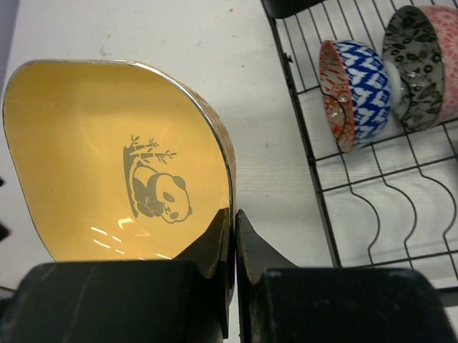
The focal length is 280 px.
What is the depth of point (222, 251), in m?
0.094
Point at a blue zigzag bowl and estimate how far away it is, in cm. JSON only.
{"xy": [366, 71], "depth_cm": 23.7}
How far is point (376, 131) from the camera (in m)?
0.261
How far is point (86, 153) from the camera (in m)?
0.185
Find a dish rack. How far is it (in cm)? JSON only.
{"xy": [387, 196], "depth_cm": 31.5}
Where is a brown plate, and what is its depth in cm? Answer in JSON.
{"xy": [123, 155], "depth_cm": 18.3}
